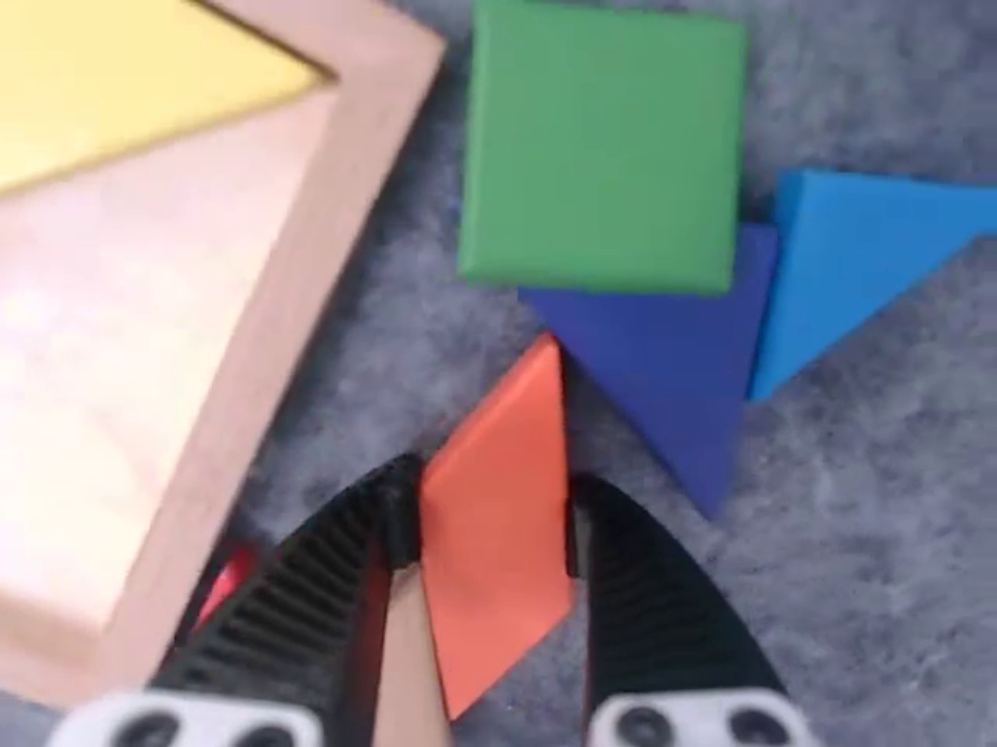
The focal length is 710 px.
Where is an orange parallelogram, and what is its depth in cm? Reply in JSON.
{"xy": [499, 529], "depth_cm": 11.6}
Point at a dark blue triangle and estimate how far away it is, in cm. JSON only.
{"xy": [679, 358], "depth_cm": 11.0}
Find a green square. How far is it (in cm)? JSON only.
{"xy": [602, 150], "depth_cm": 9.5}
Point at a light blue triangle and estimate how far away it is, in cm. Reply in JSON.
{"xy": [848, 249], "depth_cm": 10.6}
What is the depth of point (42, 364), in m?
0.112
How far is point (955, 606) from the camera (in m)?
0.137
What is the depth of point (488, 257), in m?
0.094
